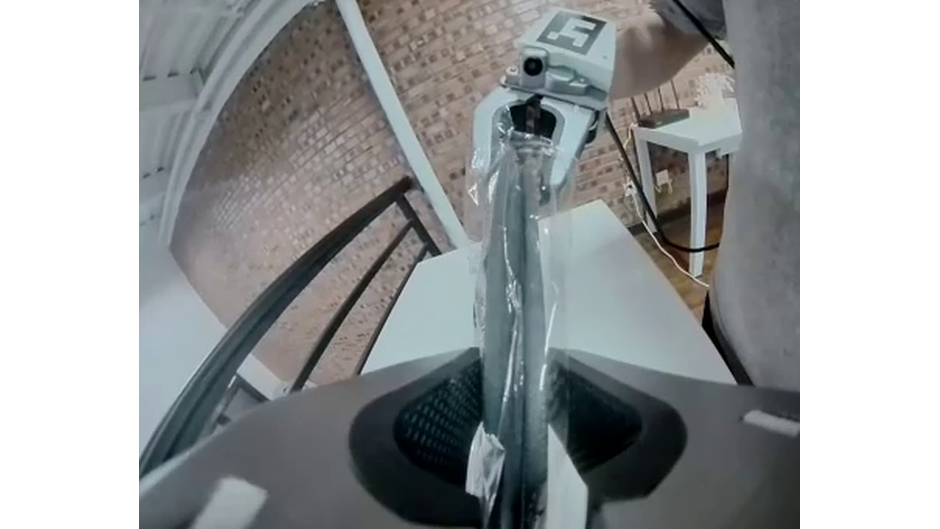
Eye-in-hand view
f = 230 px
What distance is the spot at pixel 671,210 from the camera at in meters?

Around 1.22 metres.

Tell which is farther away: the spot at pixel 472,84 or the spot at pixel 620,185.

The spot at pixel 620,185.

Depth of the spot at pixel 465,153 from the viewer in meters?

Around 1.30 metres.

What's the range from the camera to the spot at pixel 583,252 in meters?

Around 0.44 metres.

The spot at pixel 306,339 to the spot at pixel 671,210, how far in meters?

Around 4.29 metres.

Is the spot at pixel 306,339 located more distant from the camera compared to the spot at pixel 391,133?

Yes.

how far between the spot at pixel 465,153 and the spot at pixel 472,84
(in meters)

Around 0.39 metres.

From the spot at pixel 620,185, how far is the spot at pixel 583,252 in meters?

Around 1.16 metres.

